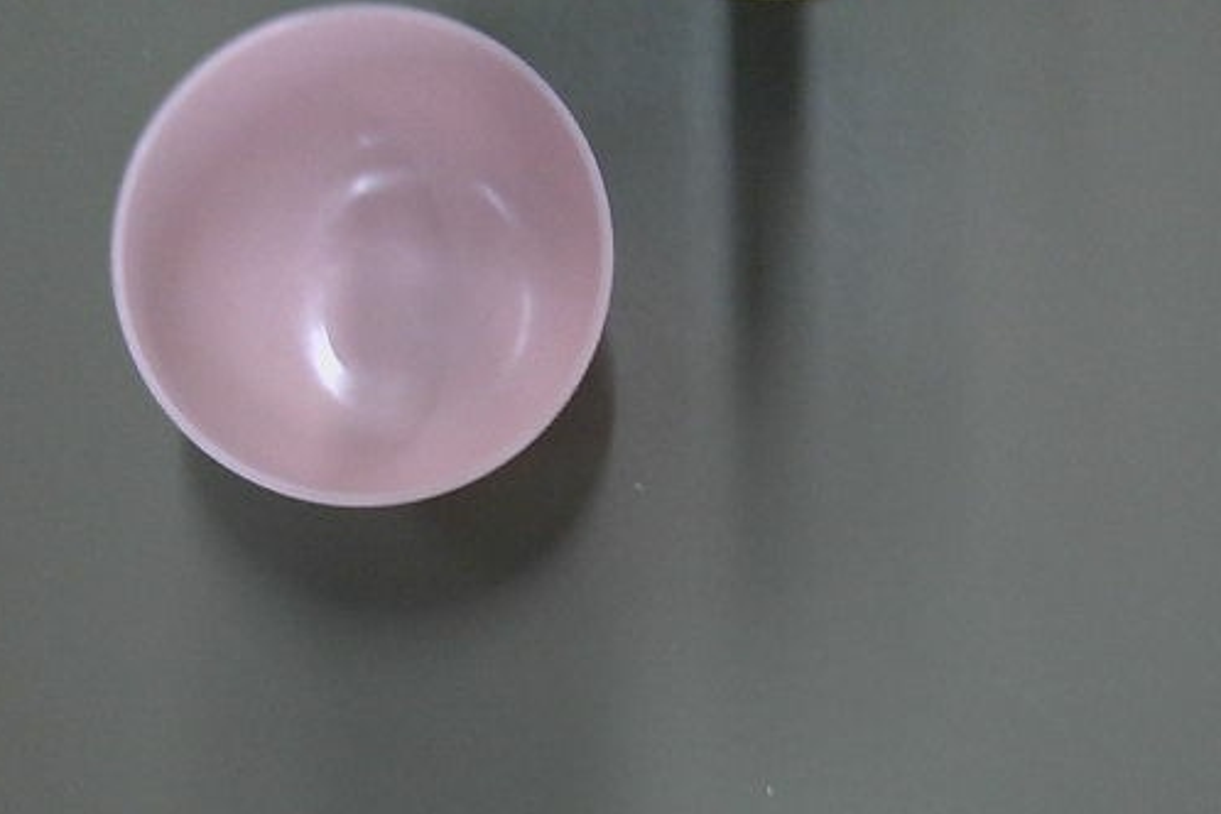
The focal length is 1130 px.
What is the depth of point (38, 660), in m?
0.36
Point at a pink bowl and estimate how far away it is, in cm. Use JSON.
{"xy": [364, 236], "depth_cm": 36.3}
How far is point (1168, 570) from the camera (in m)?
0.36
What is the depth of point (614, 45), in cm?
36.7
